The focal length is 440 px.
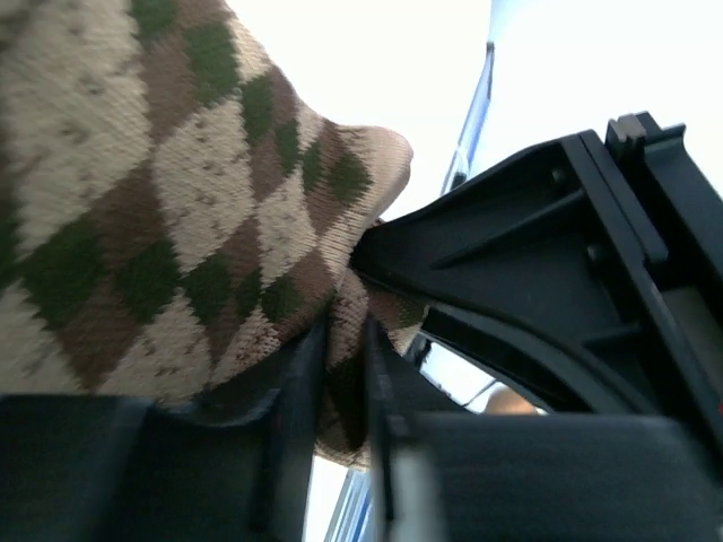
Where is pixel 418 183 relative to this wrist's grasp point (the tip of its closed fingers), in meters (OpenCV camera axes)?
(0.044, -0.077, 0.139)

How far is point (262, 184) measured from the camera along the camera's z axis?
0.097 m

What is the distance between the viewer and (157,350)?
84 millimetres

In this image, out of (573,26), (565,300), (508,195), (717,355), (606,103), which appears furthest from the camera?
(606,103)

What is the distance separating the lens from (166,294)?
83mm

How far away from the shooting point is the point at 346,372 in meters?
0.134

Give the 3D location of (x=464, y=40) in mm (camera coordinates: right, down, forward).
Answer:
(80, -179, 336)

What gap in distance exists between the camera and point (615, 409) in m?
0.097

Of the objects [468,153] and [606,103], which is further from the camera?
[606,103]

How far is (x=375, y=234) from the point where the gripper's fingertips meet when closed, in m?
0.034

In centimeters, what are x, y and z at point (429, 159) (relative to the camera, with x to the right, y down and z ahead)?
(4.9, -7.9, 30.8)

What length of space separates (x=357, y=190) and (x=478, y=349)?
0.227ft

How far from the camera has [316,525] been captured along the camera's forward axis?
23.4cm

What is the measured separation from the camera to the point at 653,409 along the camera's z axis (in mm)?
90

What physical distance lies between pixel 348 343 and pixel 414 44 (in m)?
0.156

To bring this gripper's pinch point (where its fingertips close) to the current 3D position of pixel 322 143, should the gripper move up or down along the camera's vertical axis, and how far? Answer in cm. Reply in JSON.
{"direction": "up", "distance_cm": 5.2}

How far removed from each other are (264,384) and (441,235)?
0.080 metres

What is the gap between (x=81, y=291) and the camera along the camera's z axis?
68 mm

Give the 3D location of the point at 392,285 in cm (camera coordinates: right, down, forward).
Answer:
(1.1, 0.4, 14.4)

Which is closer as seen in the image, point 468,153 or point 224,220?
point 224,220

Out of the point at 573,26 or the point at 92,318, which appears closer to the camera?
the point at 92,318

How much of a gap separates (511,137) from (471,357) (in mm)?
551

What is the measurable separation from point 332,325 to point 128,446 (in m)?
0.093

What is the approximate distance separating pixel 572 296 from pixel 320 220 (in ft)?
0.233

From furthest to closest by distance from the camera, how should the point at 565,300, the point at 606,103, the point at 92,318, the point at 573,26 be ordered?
1. the point at 606,103
2. the point at 573,26
3. the point at 565,300
4. the point at 92,318

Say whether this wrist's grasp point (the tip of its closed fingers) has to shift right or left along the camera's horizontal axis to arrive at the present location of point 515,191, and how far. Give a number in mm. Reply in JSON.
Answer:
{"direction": "right", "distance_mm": 56}

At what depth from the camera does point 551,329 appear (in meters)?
0.109
